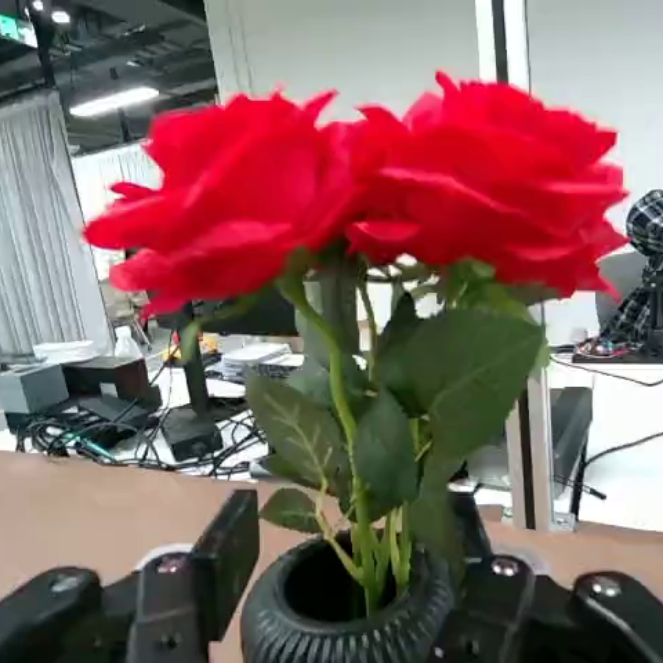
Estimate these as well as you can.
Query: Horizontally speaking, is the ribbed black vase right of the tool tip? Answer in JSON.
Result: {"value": false}
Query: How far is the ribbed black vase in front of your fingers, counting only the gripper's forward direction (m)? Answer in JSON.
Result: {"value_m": 0.090}
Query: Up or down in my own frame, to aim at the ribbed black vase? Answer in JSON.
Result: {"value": "down"}
